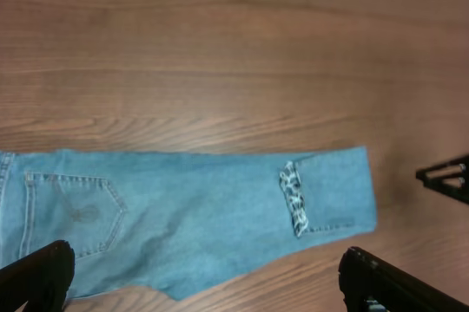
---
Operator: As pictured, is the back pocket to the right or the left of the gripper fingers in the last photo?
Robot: Left
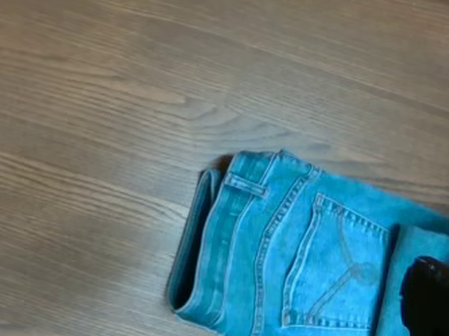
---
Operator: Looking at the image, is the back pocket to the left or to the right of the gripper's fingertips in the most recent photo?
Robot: Right
